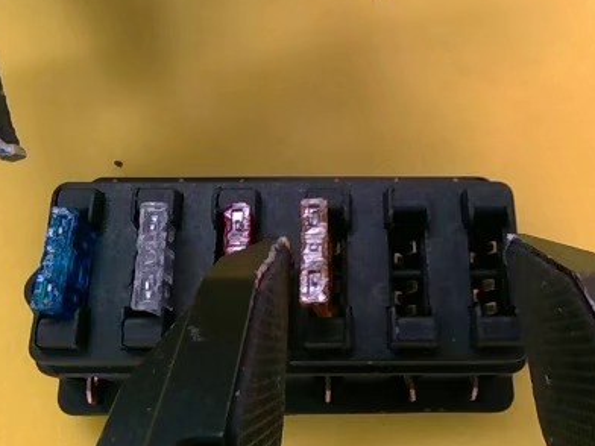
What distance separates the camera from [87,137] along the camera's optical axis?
0.151 m

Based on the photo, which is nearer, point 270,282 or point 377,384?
point 270,282

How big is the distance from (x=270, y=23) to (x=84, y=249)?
0.258 ft

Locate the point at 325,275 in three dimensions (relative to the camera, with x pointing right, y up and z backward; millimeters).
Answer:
(5, -9, -106)

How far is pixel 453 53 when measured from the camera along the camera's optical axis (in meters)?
0.151

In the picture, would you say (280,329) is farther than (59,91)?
No

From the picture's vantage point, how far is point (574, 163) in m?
0.140

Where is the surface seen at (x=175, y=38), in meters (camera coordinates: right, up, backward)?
(-0.032, 0.049, -0.158)

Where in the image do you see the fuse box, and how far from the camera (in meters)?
(366, 357), 0.109 meters

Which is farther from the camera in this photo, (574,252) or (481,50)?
(481,50)

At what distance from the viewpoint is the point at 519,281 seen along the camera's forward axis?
9.4 centimetres

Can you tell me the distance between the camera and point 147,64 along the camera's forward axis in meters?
0.157

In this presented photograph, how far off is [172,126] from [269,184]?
5.0 cm

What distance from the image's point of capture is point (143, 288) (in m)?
0.112

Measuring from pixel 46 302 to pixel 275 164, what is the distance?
0.061m

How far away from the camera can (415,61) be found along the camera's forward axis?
0.151m

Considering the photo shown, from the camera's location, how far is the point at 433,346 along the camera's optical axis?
107 mm
